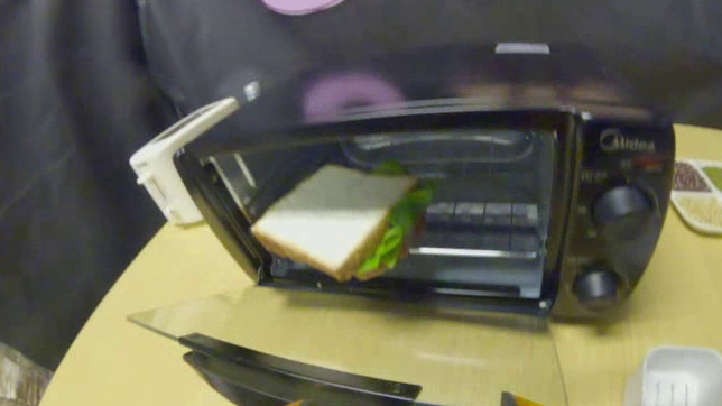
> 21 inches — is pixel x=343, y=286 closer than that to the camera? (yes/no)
Yes
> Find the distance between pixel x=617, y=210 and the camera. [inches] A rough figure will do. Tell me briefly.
In camera coordinates, pixel x=617, y=210 has a depth of 6 inches.
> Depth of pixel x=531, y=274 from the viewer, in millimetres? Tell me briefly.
The z-distance from the camera to pixel x=531, y=274 is 263 millimetres.
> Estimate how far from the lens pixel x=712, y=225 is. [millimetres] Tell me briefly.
The range from the camera to pixel x=712, y=225 is 260 millimetres.
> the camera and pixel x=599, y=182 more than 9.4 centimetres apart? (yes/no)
Yes
